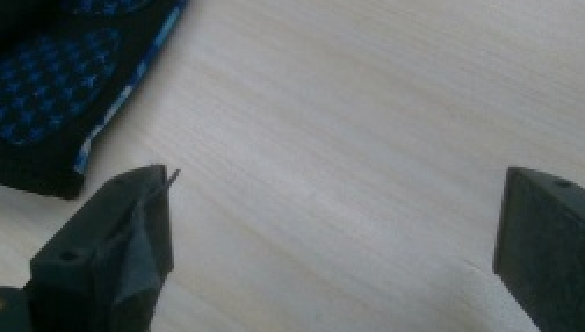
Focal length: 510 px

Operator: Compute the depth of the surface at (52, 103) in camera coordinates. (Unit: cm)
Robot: 14.4
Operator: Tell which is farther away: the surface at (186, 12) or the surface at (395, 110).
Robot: surface at (186, 12)
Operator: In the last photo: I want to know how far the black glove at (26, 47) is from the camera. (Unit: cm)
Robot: 15.7
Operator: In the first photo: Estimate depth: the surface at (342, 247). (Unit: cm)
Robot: 13.0
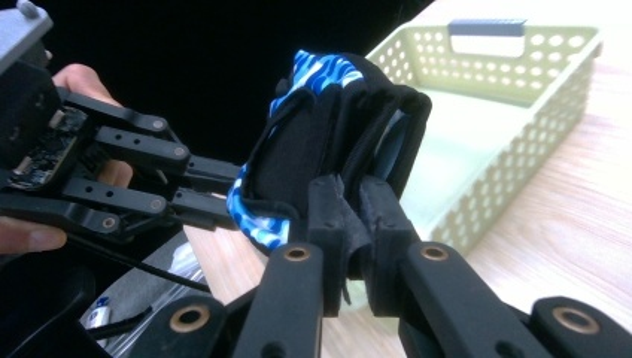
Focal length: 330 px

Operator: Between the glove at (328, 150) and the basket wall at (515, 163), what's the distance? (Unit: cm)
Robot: 21.1
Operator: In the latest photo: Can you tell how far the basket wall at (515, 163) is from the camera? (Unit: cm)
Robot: 24.5
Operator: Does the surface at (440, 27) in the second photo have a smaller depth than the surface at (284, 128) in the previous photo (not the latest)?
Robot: no
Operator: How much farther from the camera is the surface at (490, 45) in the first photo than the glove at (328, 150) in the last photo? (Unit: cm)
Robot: 5.9
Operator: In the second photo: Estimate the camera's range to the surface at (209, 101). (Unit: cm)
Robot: 87.8
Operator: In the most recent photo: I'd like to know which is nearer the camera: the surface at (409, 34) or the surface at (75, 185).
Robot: surface at (75, 185)
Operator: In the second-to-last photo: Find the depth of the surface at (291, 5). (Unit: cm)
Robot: 16.8
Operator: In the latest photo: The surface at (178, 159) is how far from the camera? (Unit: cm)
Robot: 18.7
